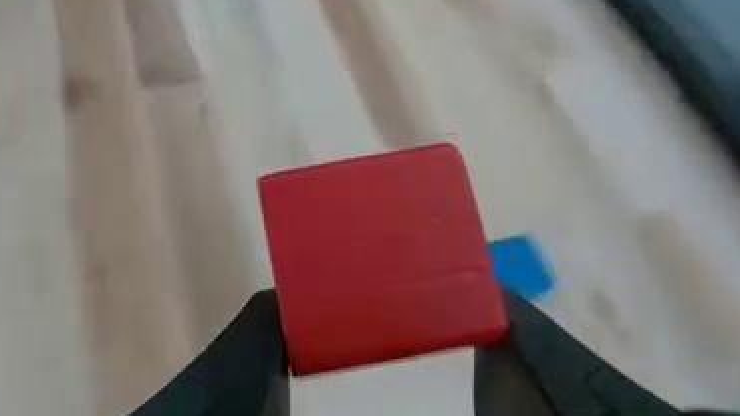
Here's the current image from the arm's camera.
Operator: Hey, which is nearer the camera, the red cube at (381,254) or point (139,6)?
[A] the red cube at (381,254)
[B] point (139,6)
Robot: A
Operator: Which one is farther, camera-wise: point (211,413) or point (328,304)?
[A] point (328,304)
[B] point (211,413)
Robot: A
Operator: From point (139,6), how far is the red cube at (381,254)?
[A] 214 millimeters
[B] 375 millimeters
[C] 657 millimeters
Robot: B
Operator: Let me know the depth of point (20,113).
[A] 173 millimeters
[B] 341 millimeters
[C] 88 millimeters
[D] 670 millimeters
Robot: B
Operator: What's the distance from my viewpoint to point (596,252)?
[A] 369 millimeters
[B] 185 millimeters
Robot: A
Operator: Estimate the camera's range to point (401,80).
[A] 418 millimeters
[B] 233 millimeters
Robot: A
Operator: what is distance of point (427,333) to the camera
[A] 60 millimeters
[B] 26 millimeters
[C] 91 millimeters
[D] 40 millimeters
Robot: C
